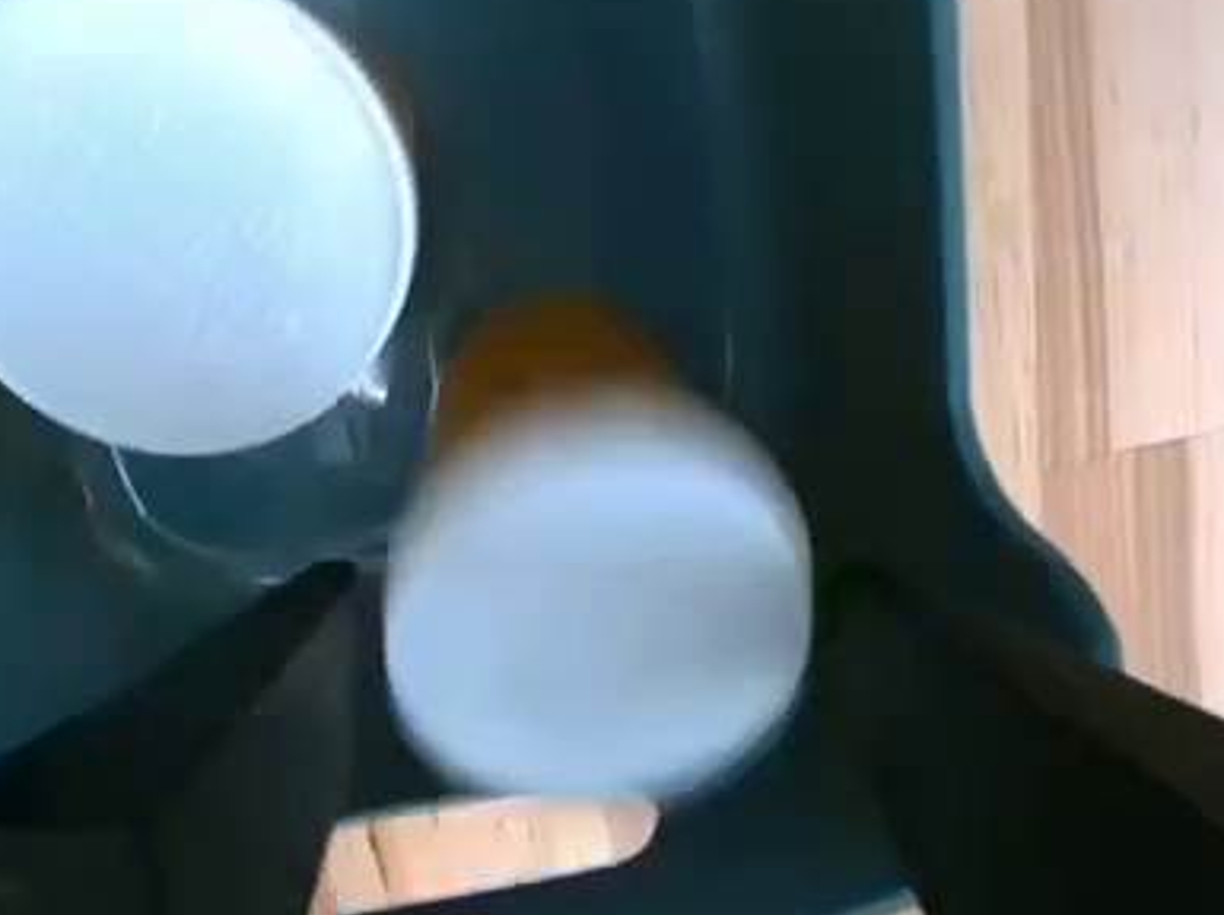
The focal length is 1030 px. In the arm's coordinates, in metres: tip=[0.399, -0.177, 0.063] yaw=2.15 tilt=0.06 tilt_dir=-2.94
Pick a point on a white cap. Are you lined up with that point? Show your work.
White cap: pixel (592, 614)
Spot straight below the gripper: (612, 594)
Gap right in the picture ≈ -0.004 m
Gap up in the picture ≈ 0.007 m
Picture right, in the arm's axes = (cos(yaw), sin(yaw)) = (cos(2.15), sin(2.15)) = (-0.547, 0.837)
Picture up, in the arm's axes = (-sin(yaw), cos(yaw)) = (-0.837, -0.547)
Move = gap right * picture right + gap up * picture up = -0.004 * (-0.547, 0.837) + 0.007 * (-0.837, -0.547) = (-0.004, -0.007) m
Target = tip + move = (0.399, -0.177) + (-0.004, -0.007) = (0.395, -0.184) m
Length of the move = sqrt((-0.004)^2 + (-0.007)^2) = 0.008 m
Lined up (within 0.02 m)? 0.008 < 0.02, so yes
